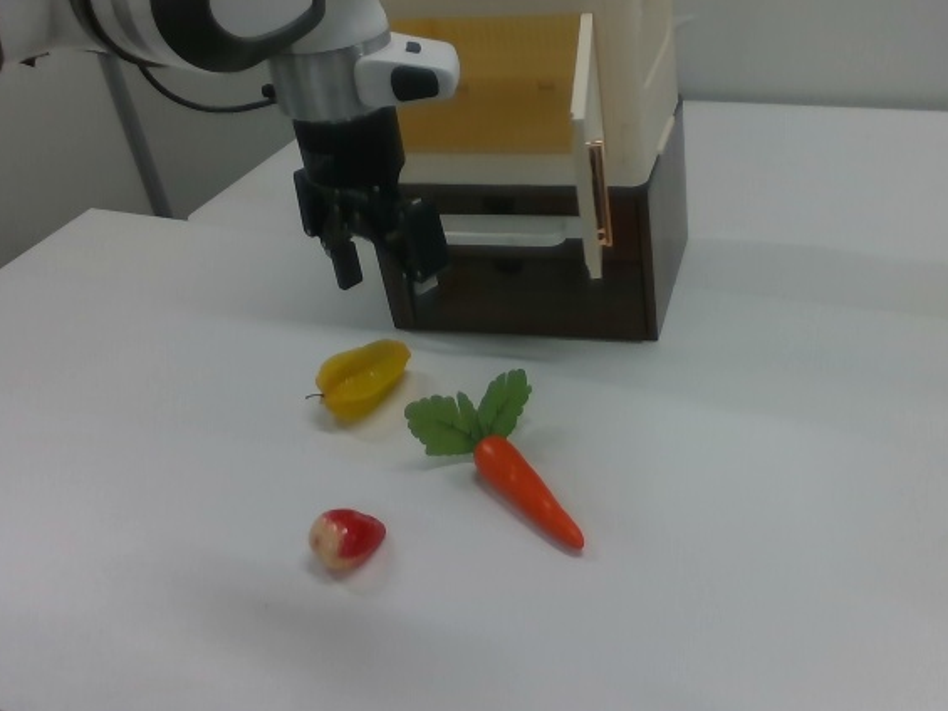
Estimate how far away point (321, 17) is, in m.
0.665
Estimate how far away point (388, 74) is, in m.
0.699
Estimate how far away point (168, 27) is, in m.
0.595
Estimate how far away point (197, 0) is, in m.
0.589
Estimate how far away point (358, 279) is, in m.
0.856
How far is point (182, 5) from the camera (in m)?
0.588
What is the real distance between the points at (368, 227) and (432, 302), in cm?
7.7
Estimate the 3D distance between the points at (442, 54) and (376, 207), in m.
0.121
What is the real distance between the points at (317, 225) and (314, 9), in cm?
22.7
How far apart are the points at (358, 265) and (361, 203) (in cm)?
9.8
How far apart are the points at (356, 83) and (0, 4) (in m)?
0.219
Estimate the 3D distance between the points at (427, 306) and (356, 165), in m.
0.123
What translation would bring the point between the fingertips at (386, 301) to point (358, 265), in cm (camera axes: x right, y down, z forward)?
-2.7, -3.0, 2.5
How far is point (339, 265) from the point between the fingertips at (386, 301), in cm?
5.1
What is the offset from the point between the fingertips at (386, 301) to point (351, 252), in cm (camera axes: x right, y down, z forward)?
-3.1, -4.0, 1.5
